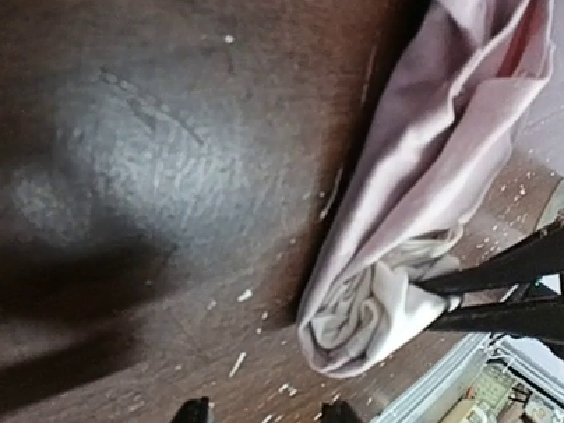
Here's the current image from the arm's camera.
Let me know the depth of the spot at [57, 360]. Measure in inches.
Approximately 3.3in.
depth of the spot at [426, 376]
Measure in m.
Approximately 0.396m.
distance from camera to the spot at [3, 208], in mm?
Approximately 61mm.
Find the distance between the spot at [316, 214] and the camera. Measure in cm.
Approximately 12.1cm.
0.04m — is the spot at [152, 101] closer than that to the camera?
No.
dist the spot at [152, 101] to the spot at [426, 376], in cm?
Approximately 39.6cm.
